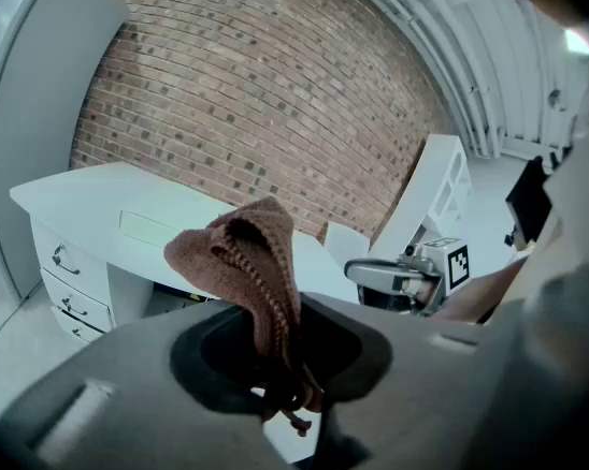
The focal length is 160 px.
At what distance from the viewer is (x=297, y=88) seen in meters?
0.64

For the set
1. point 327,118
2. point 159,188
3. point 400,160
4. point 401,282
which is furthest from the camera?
point 400,160

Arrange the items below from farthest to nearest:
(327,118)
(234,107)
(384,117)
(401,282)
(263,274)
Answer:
1. (384,117)
2. (327,118)
3. (234,107)
4. (401,282)
5. (263,274)

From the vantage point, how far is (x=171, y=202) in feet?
1.66

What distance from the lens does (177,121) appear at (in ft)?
1.77

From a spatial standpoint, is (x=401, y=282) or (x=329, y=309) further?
(x=401, y=282)

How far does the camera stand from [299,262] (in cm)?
63.7

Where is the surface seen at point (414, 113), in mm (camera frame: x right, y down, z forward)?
(991, -931, 937)

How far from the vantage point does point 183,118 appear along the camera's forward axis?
541 millimetres

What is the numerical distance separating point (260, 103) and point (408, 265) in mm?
867

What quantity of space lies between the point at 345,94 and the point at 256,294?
111.3 cm

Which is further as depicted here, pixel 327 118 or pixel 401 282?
pixel 327 118

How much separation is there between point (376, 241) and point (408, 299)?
45.77 inches

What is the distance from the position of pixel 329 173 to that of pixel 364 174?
29.2 centimetres

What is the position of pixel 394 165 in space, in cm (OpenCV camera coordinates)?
(79.1, -51.5, 109.8)

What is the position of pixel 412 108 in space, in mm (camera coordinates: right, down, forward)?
(961, -951, 914)

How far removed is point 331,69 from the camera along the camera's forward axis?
0.63 m

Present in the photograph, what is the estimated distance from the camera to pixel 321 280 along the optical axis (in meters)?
0.59

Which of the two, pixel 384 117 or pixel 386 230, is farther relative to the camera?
pixel 386 230

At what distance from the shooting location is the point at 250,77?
1.804ft

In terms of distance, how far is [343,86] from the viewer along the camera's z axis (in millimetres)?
703

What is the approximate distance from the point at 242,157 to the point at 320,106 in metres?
0.52

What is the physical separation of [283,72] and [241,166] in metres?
0.55
